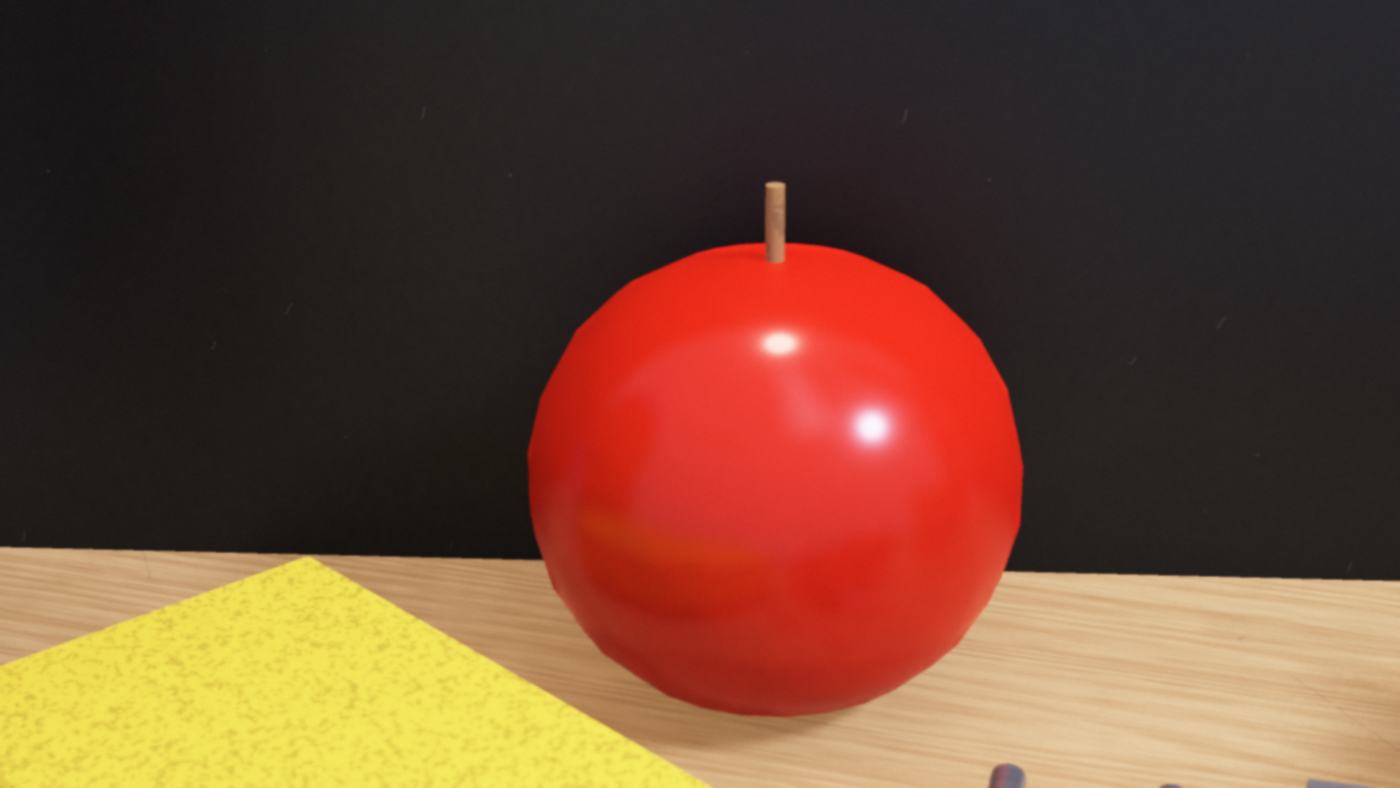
camera to point [1014, 564] distance pls
In cm, please.
Answer:
30.2 cm
What's nearer the camera in this picture, point [26, 720] or point [443, 323]?
Answer:
point [26, 720]
What is the distance between the camera and point [757, 210]? In cm, please.
Answer:
28.4 cm
distance from camera to point [1343, 266]? In cm, please.
Answer:
28.1 cm
How far is point [499, 429] from me, looking through this camera? In cm, please.
Answer:
30.0 cm
So how far away from us is point [1093, 154] in this picture? In cm, please.
Answer:
27.7 cm
